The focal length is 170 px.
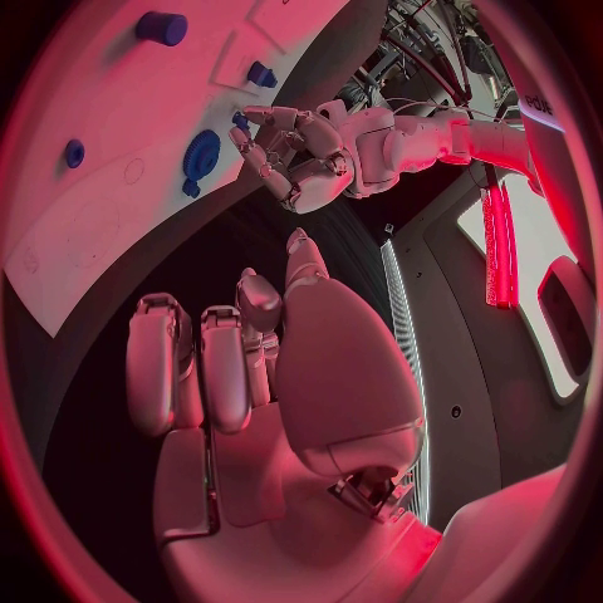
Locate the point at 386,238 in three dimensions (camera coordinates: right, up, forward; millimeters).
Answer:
(1650, 922, 2792)

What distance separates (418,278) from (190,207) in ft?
8.377

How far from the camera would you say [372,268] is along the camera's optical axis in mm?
2107

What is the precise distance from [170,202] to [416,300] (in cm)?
243.1

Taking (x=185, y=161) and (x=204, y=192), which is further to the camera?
(x=204, y=192)

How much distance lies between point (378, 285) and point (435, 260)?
89.3 centimetres

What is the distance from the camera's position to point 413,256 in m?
2.182

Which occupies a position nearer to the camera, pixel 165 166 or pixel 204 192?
pixel 165 166

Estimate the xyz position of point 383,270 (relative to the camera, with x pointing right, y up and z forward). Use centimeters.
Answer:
(141.0, 38.6, 252.3)

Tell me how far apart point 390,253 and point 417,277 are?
76.6 centimetres

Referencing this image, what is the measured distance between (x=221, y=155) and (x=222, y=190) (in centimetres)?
12.4

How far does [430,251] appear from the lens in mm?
1947

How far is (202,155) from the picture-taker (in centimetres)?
16.8

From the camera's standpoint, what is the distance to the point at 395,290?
7.409ft

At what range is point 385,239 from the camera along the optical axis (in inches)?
110.82

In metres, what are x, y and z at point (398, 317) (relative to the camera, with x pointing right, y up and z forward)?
(1.362, -0.181, 2.018)

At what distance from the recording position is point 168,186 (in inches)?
6.50

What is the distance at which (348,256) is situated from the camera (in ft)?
5.315

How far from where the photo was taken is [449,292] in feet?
4.779

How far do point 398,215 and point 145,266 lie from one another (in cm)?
318.2
